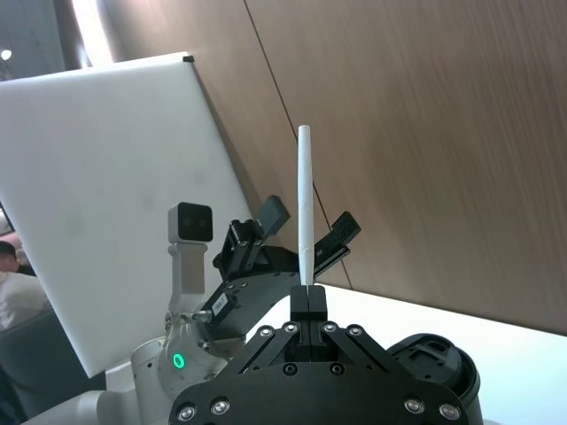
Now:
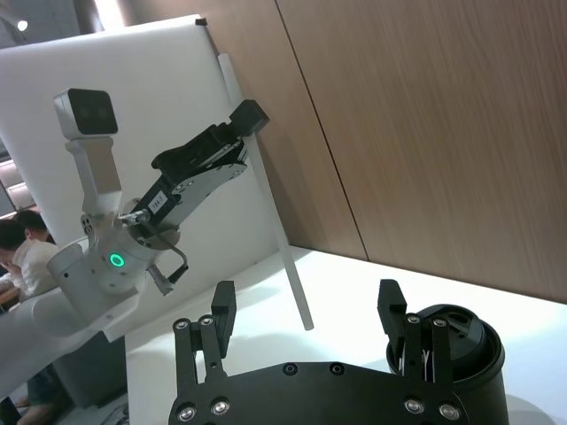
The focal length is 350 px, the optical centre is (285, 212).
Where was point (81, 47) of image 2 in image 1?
[71, 81]
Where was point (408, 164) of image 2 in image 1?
[387, 197]
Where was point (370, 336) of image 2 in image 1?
hidden
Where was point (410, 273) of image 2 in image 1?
[391, 301]
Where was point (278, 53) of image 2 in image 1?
[263, 91]
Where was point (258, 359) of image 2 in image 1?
hidden
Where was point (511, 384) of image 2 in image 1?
[489, 410]
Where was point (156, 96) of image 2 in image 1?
[143, 129]
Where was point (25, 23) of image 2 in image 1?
[9, 52]
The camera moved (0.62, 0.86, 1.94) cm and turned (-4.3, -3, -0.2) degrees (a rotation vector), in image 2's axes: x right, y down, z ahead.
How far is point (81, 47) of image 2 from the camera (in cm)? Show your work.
In image 1: (71, 81)
Lens distortion: small
Without the rotation = (71, 81) rotated by (4.3, 3, 0.2) degrees = (90, 54)
Disparity in x = 90 - 81 = 9 px, too small to triangulate
Depth ≈ 74.3 cm
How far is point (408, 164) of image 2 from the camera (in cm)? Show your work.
In image 1: (387, 197)
Lens distortion: small
Without the rotation = (387, 197) rotated by (4.3, 3, 0.2) degrees = (408, 170)
Disparity in y = 170 - 164 = 6 px, too small to triangulate
Depth ≈ 52.0 cm
